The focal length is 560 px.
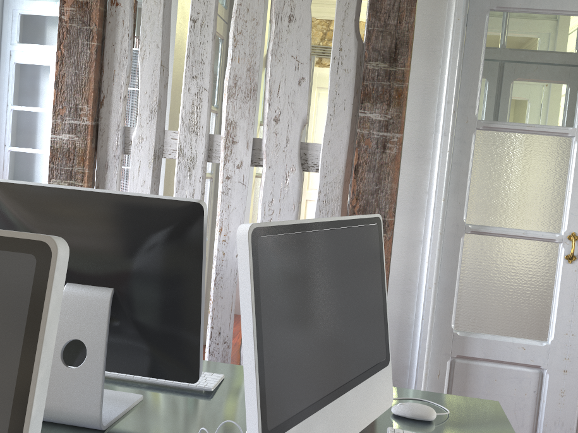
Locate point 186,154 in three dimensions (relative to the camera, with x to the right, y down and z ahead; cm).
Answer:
(-43, -26, 234)

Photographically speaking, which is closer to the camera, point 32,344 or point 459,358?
point 32,344

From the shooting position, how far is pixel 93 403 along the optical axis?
3.77ft

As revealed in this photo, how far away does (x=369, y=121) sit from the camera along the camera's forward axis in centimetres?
217

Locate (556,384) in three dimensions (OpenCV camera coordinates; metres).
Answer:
(1.05, 0.66, 2.19)

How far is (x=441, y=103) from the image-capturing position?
6.93 ft

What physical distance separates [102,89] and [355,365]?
177 cm

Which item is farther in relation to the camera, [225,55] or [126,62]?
[225,55]

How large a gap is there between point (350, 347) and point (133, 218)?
0.51 meters

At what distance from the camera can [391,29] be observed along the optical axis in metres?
2.12

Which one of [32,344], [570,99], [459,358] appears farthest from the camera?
[459,358]

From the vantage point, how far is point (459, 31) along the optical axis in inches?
81.3

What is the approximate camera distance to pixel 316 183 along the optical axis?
576 cm

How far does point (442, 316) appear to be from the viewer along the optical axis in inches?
88.1

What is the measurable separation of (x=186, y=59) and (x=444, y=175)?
3.76 ft

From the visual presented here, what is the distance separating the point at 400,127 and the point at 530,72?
54cm

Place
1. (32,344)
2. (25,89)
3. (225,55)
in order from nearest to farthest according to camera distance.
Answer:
(32,344), (225,55), (25,89)

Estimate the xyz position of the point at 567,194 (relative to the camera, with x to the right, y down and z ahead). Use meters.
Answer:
(1.08, -0.08, 2.14)

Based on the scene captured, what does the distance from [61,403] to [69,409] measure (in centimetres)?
2

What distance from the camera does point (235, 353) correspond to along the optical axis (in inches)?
149

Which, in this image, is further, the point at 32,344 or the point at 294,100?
the point at 294,100

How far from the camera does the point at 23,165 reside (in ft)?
20.6

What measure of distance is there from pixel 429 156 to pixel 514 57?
506mm
